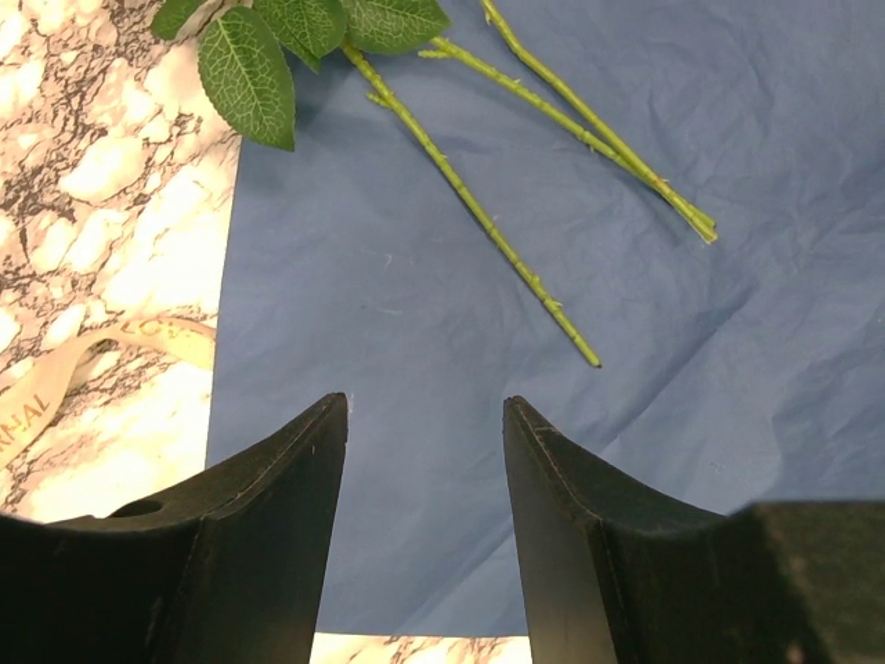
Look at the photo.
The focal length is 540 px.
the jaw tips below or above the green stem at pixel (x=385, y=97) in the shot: below
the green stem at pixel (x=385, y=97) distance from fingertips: 18.0 cm
